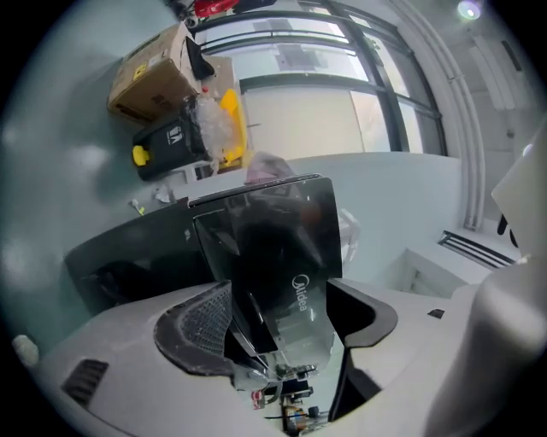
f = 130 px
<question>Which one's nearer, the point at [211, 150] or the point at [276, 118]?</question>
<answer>the point at [211, 150]</answer>
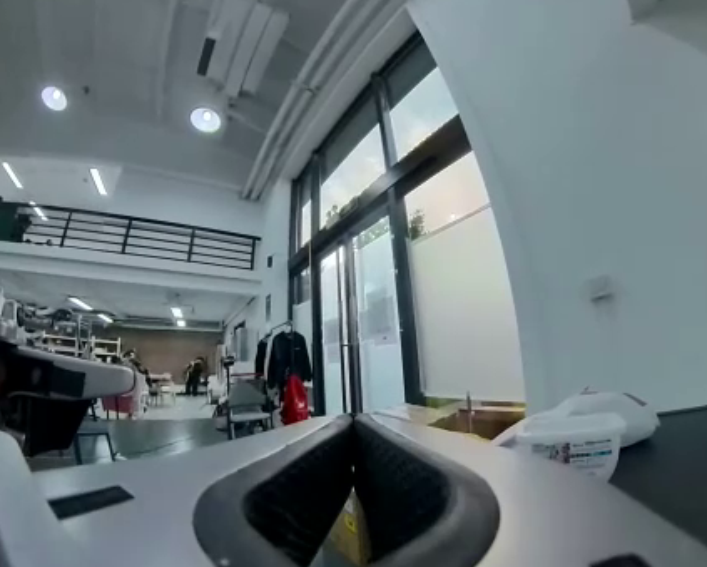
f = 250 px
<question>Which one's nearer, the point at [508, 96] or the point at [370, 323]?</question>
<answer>the point at [508, 96]</answer>
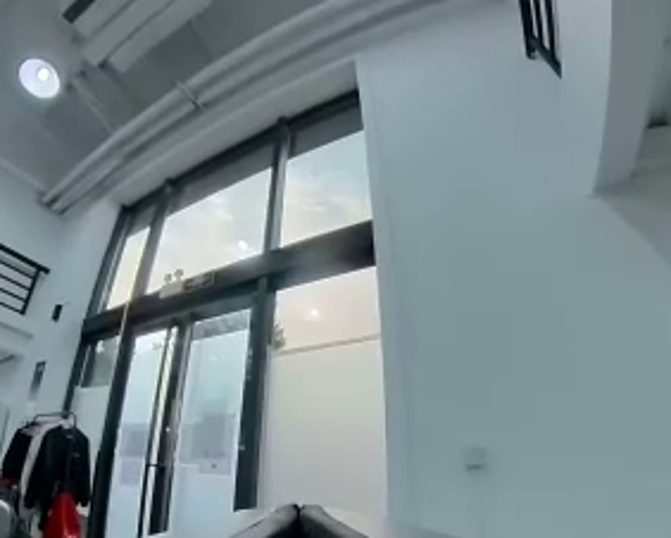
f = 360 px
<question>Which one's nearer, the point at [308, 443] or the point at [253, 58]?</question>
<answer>the point at [308, 443]</answer>
